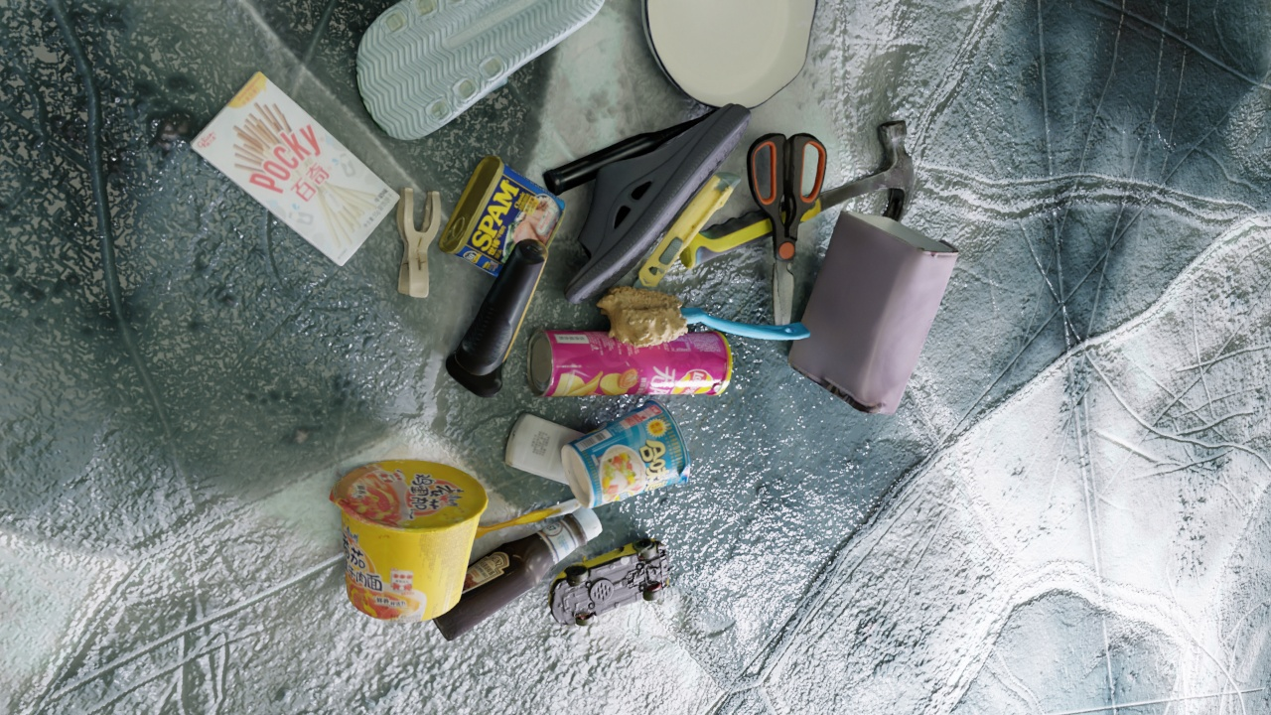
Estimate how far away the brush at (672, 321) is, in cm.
96.8
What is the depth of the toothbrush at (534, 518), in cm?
98.3
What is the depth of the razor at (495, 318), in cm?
86.6
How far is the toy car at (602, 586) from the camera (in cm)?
102.6
